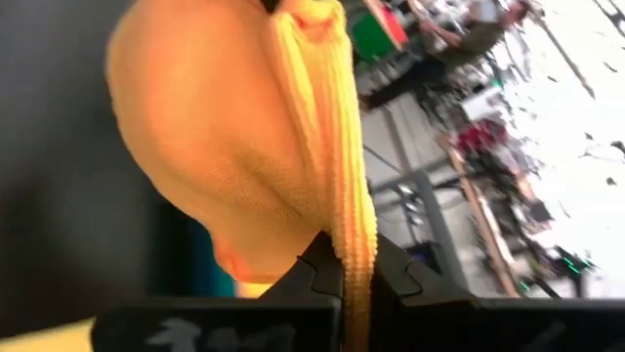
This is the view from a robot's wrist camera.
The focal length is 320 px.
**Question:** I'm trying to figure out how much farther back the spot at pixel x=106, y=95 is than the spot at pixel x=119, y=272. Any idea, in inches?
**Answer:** roughly 1.8 inches

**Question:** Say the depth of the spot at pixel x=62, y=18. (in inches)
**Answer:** roughly 10.5 inches

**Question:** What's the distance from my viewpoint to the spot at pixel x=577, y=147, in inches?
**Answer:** roughly 125.1 inches

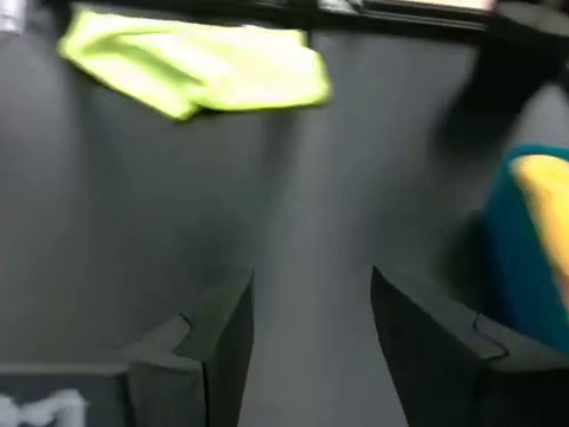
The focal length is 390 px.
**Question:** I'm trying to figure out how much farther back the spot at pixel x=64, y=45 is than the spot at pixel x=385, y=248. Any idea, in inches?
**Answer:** roughly 5.5 inches

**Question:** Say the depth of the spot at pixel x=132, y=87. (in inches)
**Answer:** roughly 16.6 inches

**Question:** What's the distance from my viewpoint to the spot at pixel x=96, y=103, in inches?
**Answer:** roughly 15.9 inches

